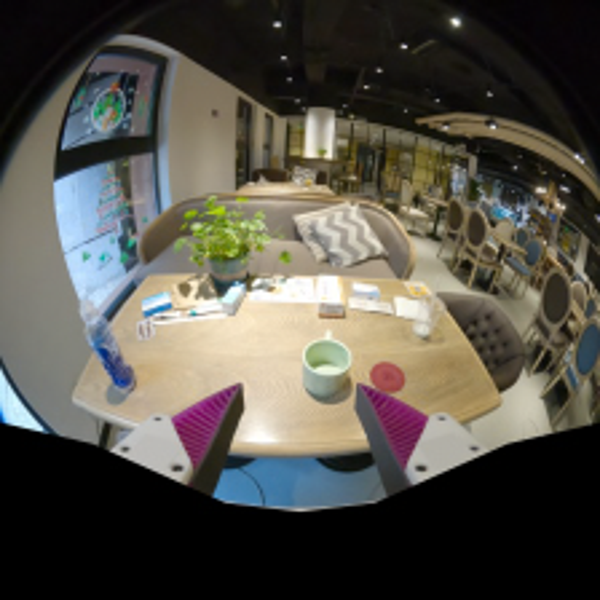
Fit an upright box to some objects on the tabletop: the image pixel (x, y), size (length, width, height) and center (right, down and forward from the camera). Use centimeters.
light green mug: [325, 362]; [11.3, 10.2, 8.4]; [5.6, 14.4, 48.4] cm

